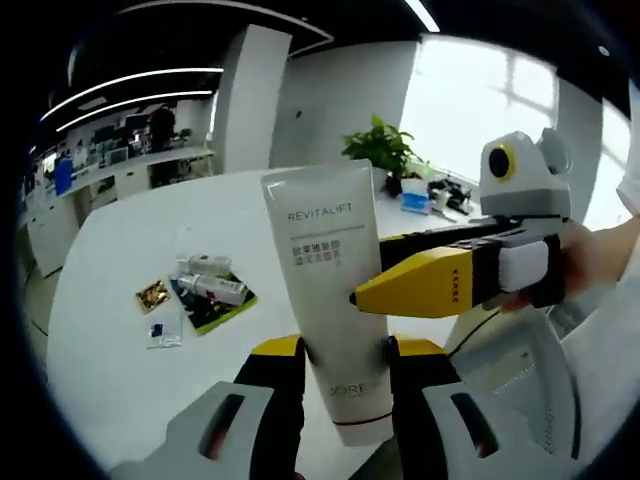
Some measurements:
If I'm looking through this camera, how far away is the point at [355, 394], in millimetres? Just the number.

93

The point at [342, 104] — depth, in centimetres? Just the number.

234.8

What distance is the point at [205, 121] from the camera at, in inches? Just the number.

154.6

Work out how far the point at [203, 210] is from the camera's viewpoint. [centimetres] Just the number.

55.8

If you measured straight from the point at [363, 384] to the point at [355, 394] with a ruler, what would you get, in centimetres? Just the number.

0.8

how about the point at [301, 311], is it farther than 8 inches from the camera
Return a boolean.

false

